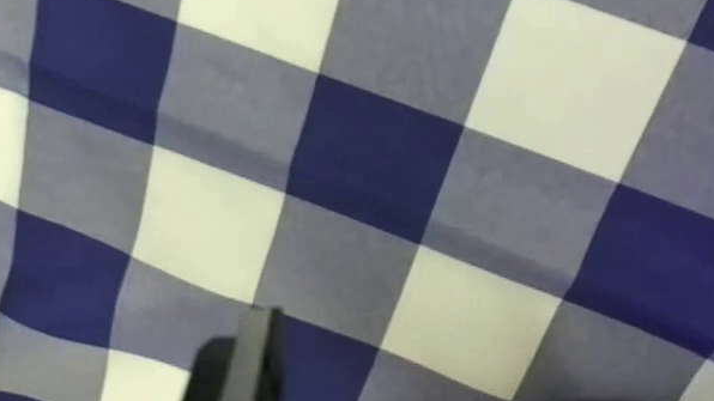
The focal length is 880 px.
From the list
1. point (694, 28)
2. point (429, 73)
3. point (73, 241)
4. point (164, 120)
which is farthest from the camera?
point (73, 241)

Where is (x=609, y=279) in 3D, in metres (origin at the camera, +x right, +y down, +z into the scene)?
(0.074, 0.023, 0.259)

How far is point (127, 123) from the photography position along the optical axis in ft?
0.922

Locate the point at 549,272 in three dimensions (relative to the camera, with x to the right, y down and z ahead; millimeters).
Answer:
(58, 22, 263)

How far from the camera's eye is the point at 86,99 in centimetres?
28.1

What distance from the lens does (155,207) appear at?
29.1cm

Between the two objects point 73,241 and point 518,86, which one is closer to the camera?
point 518,86

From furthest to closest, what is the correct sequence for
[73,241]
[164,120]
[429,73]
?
[73,241]
[164,120]
[429,73]

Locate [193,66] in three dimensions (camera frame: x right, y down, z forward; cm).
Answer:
(-4.9, -4.0, 26.7)

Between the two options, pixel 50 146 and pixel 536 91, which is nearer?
pixel 536 91

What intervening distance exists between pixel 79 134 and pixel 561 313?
6.45 inches

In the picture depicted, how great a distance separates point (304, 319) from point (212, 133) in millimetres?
69

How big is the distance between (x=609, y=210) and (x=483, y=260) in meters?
0.040

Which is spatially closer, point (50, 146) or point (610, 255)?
point (610, 255)

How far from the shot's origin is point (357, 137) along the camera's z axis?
262 mm

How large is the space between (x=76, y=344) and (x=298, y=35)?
151mm

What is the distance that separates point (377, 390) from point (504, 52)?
124 mm

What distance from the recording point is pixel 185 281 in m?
0.300

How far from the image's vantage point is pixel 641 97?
0.774 feet

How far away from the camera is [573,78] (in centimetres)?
23.9

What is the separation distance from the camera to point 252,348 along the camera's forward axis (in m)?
0.138

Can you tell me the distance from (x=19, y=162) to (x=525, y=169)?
16.8 centimetres

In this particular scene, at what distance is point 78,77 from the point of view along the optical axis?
0.278 meters
